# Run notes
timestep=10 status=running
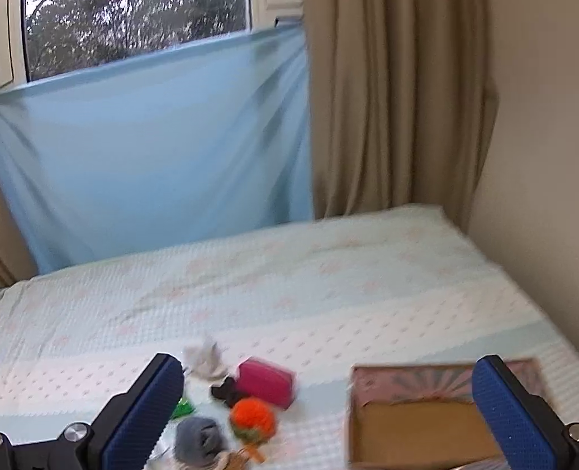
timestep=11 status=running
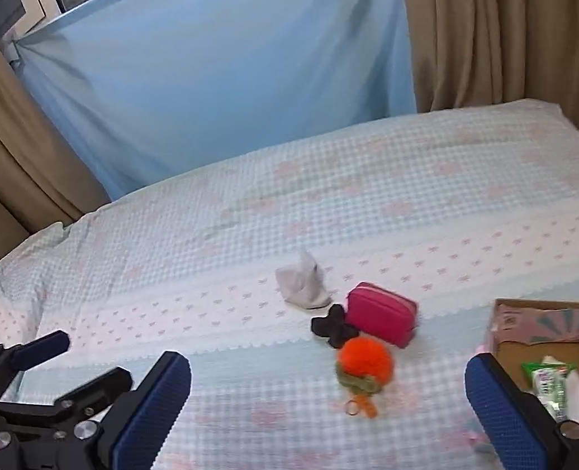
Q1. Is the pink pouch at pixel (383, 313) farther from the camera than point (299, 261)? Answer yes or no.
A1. no

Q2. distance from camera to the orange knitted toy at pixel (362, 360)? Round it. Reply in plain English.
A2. Looking through the camera, the orange knitted toy at pixel (362, 360) is about 16 inches away.

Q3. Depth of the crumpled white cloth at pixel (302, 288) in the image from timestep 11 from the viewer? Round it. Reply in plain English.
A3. Looking through the camera, the crumpled white cloth at pixel (302, 288) in the image from timestep 11 is about 21 inches away.

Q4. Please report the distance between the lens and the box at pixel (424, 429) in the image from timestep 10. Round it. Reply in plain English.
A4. Along the camera's viewing axis, the box at pixel (424, 429) in the image from timestep 10 is 18 inches out.

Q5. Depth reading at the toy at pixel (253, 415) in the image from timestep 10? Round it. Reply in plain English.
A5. Measured from the camera, the toy at pixel (253, 415) in the image from timestep 10 is 19 inches away.

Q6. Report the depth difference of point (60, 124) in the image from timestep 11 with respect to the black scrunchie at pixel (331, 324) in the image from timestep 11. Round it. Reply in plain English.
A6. The range offset of point (60, 124) in the image from timestep 11 beyond the black scrunchie at pixel (331, 324) in the image from timestep 11 is 18 inches.

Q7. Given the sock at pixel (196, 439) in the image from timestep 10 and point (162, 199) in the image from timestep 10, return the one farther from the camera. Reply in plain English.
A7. When the sock at pixel (196, 439) in the image from timestep 10 and point (162, 199) in the image from timestep 10 are compared by camera distance, the farther is point (162, 199) in the image from timestep 10.

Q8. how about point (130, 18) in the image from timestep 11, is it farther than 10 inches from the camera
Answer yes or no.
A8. yes

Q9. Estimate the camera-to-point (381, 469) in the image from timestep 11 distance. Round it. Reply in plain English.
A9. The distance between the lens and point (381, 469) in the image from timestep 11 is 13 inches.

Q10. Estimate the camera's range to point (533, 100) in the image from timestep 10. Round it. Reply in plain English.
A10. The depth of point (533, 100) in the image from timestep 10 is 27 inches.

